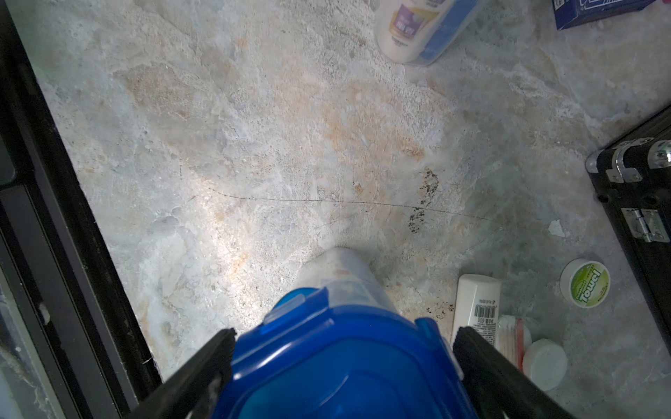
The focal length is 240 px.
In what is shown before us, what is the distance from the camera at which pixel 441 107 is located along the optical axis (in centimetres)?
21.9

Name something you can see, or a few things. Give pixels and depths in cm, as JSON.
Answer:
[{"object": "white tube", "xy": [476, 304], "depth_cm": 20.8}, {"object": "round green tin", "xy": [584, 282], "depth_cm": 23.8}, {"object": "white bottle", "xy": [403, 32], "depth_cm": 17.2}, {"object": "white cap", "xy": [544, 363], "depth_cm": 24.7}]

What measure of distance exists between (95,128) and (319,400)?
257mm

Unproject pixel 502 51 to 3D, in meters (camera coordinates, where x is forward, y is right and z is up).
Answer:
(0.221, 0.151, 0.136)

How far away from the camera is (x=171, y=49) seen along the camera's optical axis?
0.196 meters

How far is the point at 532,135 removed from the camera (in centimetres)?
22.9

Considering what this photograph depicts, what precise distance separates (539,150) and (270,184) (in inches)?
10.21

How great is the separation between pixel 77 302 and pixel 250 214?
0.521 ft

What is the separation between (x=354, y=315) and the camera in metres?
0.076

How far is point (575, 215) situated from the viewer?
0.785 feet

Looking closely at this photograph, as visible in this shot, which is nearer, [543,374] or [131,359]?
[131,359]

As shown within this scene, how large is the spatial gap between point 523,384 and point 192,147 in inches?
9.55

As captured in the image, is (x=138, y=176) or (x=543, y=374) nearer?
(x=138, y=176)

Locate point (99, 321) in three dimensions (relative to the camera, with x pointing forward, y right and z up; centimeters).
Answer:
(19.9, -20.5, -9.0)

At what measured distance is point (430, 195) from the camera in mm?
223

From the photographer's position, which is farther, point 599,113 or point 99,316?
point 599,113

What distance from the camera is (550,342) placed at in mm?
244

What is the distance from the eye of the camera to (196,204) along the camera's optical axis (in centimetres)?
20.3
